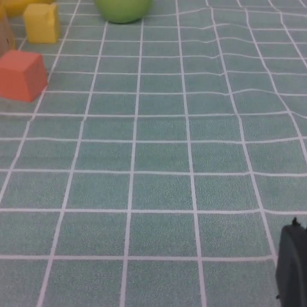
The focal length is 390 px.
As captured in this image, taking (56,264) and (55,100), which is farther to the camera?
(55,100)

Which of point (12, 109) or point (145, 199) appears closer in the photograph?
point (145, 199)

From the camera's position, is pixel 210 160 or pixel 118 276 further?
pixel 210 160

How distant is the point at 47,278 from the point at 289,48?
385 mm

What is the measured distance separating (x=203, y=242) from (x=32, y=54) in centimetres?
25.9

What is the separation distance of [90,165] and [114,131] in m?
0.043

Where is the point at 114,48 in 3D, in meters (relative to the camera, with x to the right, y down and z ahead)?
(-0.047, -0.126, 0.465)

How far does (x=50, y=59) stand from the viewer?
45.2 centimetres

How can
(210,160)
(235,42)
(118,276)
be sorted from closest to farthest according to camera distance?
(118,276) → (210,160) → (235,42)

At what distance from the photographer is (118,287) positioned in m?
0.232

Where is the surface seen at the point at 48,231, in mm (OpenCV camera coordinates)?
(-72, 53, 266)

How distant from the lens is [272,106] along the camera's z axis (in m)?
0.373

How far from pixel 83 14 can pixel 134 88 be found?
21.5cm

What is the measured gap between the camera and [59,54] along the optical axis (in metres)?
0.460

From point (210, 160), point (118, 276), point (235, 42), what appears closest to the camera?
point (118, 276)

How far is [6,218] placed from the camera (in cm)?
27.5

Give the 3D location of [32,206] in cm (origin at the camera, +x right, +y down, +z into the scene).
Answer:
(-8.9, 3.9, 28.3)

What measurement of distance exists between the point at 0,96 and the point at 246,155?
251mm

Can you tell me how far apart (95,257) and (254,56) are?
12.32 inches

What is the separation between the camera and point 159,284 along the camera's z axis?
0.233 metres

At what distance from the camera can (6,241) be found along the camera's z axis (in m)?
0.261

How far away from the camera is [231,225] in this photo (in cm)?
26.4

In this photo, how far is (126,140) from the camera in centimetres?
33.3
